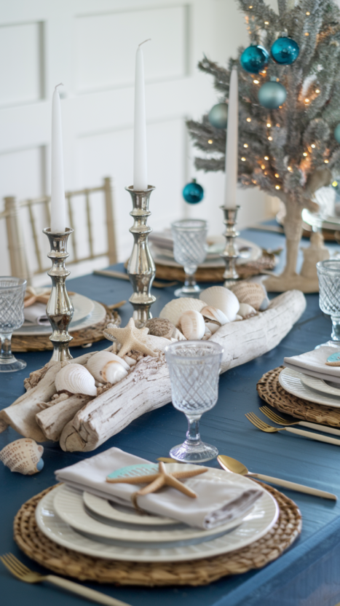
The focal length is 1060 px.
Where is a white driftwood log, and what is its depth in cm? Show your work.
Pixel: (158, 378)
Edges: (60, 441), (304, 301)
Span in pixels = sqrt((304 - 60)^2 + (441 - 301)^2) = 281 px
Real span ≈ 44.5 cm
Depth = focal length * real span / span in pixels = 1060 * 44.5 / 281 = 167.9 cm
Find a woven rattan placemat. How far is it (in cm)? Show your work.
Pixel: (156, 569)
Edges: (27, 554), (291, 543)
Span in pixels = sqrt((291 - 27)^2 + (554 - 543)^2) = 264 px
Real span ≈ 31.3 cm
Depth = focal length * real span / span in pixels = 1060 * 31.3 / 264 = 125.7 cm
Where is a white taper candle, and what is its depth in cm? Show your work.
Pixel: (57, 170)
Edges: (57, 86), (58, 231)
Span in pixels = sqrt((58 - 57)^2 + (231 - 86)^2) = 145 px
Real span ≈ 23.8 cm
Depth = focal length * real span / span in pixels = 1060 * 23.8 / 145 = 174.0 cm
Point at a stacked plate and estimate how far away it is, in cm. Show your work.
Pixel: (145, 529)
Edges: (38, 524), (269, 526)
Span in pixels = sqrt((269 - 38)^2 + (526 - 524)^2) = 231 px
Real span ≈ 27.9 cm
Depth = focal length * real span / span in pixels = 1060 * 27.9 / 231 = 128.0 cm
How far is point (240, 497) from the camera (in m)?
1.307
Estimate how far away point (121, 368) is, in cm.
164.0
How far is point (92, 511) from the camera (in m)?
1.312
